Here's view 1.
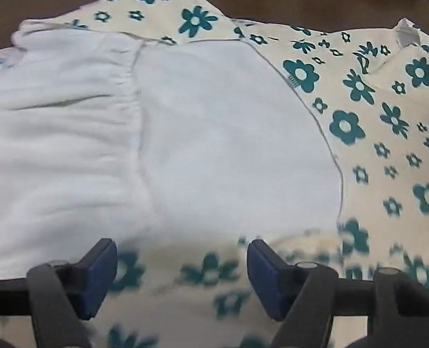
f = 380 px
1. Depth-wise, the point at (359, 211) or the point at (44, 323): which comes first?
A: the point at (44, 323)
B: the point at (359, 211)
A
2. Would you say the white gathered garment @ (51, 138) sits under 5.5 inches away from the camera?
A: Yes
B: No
B
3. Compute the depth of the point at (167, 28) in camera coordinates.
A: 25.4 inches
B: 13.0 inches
B
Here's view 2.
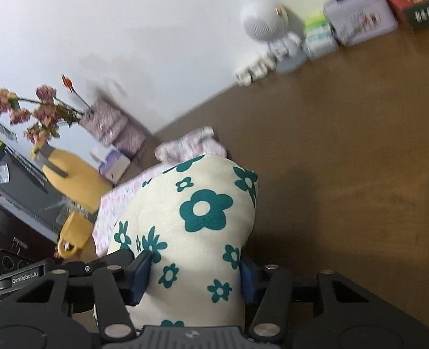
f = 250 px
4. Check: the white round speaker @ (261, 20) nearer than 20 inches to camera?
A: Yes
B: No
A
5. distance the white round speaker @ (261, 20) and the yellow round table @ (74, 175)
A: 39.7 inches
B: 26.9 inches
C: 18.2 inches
B
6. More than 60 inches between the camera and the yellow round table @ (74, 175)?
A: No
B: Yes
A
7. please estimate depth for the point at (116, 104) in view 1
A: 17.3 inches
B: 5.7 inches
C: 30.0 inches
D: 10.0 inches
D
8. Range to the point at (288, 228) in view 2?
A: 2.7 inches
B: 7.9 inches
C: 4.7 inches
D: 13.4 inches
B
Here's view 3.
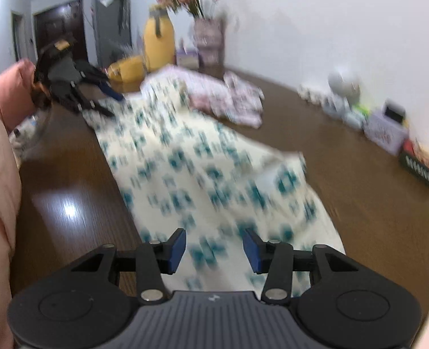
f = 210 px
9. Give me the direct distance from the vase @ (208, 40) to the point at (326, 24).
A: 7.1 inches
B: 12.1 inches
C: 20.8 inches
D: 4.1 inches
C
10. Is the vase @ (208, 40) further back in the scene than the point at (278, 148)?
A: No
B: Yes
B
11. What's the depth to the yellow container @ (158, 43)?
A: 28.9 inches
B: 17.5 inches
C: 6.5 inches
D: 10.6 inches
A
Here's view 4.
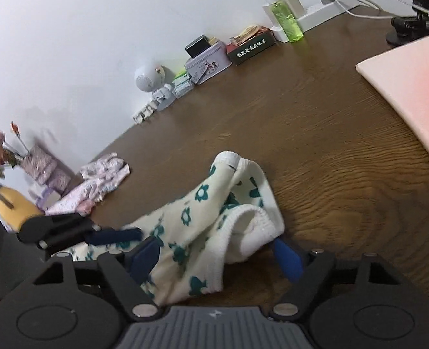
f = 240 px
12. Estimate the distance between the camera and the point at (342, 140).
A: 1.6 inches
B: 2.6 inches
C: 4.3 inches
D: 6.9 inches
D
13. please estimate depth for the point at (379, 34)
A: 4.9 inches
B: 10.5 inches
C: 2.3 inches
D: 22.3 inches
B
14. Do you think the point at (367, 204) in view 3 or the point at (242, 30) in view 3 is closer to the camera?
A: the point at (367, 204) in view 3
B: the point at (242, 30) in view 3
A
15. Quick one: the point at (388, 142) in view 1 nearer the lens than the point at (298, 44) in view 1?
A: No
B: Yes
B
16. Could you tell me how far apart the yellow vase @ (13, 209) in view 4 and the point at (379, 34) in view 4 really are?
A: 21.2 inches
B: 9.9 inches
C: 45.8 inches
C
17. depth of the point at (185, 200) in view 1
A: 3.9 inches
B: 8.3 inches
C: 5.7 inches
B
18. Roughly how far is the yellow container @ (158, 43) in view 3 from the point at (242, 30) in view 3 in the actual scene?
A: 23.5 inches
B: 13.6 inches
B
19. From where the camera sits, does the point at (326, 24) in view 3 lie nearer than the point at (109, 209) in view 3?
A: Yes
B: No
B
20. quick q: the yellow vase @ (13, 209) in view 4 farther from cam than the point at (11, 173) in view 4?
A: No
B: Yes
A
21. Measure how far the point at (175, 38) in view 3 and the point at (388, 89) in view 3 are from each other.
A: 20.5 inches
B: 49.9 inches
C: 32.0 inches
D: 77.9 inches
C
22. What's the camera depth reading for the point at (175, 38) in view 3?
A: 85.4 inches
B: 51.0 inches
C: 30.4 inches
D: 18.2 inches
C
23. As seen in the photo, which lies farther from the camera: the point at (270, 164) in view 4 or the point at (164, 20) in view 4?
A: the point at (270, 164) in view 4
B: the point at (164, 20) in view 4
B
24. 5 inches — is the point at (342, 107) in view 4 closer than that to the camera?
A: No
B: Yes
A
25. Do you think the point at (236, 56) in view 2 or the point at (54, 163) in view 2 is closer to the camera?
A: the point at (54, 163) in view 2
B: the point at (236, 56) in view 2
B
